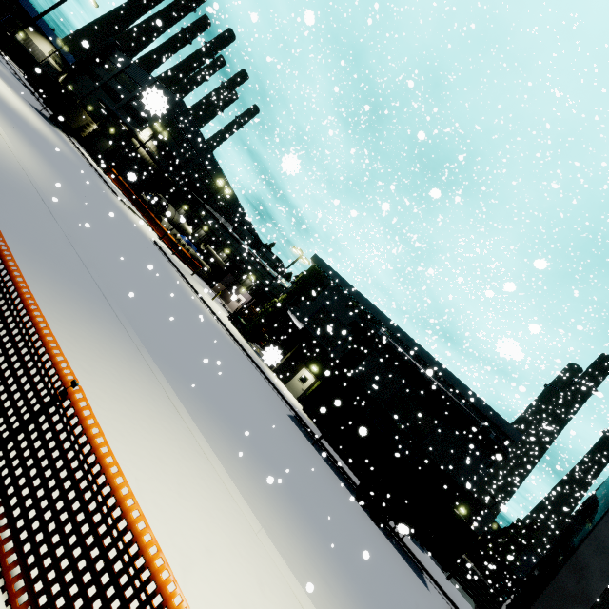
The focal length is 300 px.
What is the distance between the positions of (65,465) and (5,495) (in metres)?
0.57

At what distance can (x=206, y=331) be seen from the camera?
1800cm

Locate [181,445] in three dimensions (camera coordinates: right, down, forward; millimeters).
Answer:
(-2359, 2705, 5828)

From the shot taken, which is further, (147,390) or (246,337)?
(246,337)

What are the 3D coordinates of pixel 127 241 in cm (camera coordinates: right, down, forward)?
(-1091, -389, 1872)

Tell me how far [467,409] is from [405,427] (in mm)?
4790

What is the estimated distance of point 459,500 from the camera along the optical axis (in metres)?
33.0

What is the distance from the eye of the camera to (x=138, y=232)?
2595 centimetres

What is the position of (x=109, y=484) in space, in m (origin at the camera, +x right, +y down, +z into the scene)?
(-1.55, 1.44, 2.43)

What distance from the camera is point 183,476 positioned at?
5.16 metres

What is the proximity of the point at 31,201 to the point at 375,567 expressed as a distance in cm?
1659

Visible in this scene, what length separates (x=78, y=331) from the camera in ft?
19.2

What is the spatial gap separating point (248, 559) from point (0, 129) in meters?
17.7

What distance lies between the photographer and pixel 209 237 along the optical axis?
46000 millimetres

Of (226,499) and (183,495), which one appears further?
(226,499)

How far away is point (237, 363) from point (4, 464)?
618 inches

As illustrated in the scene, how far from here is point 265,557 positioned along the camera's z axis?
17.6 feet

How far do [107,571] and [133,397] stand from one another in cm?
388

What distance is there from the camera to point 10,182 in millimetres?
8984

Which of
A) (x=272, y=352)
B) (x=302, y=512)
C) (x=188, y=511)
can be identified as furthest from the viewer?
(x=302, y=512)

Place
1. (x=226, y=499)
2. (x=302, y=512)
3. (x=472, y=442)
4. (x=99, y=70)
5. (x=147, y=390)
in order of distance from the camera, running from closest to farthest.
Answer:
(x=226, y=499) → (x=147, y=390) → (x=302, y=512) → (x=472, y=442) → (x=99, y=70)

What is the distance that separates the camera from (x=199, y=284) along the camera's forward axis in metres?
32.2

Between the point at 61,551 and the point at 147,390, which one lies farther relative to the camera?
the point at 147,390
